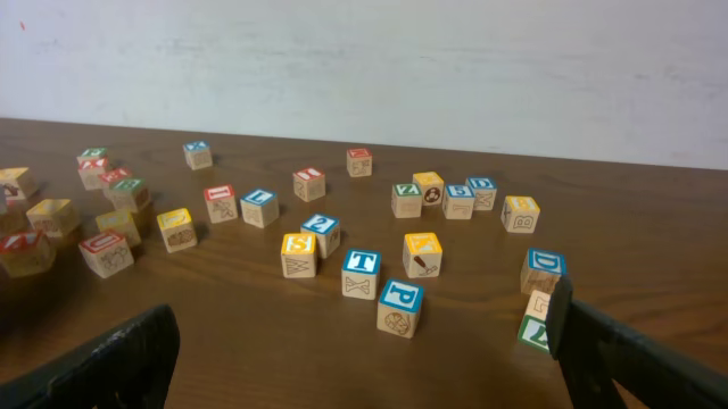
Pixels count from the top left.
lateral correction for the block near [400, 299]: right
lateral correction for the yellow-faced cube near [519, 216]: right
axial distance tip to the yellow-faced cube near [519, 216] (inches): 11
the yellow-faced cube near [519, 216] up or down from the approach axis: down
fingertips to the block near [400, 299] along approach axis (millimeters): 154
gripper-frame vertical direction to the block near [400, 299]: down
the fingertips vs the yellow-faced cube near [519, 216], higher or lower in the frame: lower
